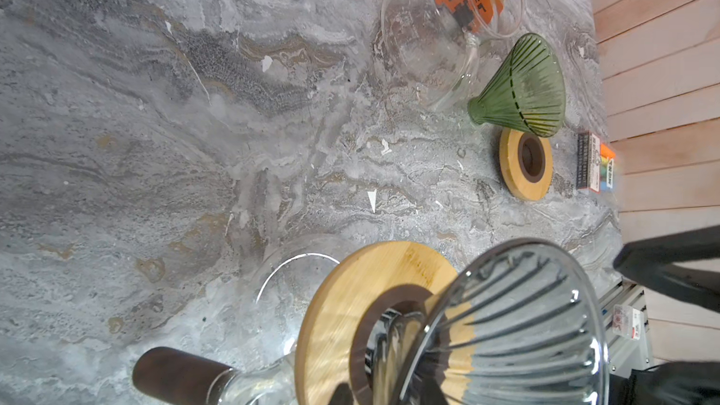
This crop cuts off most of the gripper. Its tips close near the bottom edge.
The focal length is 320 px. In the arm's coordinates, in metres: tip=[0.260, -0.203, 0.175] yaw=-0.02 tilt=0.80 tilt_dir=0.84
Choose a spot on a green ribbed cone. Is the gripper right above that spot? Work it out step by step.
Green ribbed cone: at (529, 70)
Going straight down, the gripper lands at: (321, 360)
Offset right in the image ≈ 0.251 m
Offset up in the image ≈ 0.221 m
Image right, in the arm's axes = (cos(yaw), sin(yaw)) = (cos(-0.02), sin(-0.02)) = (1.000, -0.020)
Image up, in the arm's axes = (-sin(yaw), cos(yaw)) = (0.020, 1.000)
Move = offset right × image right + offset up × image up = 0.251 × (1.000, -0.020) + 0.221 × (0.020, 1.000) = (0.255, 0.216) m
Goal = tip + move = (0.260, -0.203) + (0.255, 0.216) = (0.515, 0.013) m
Length of the move = √(0.255² + 0.216²) = 0.334 m
Lined up (within 0.02 m)? 0.334 ≥ 0.02, so no
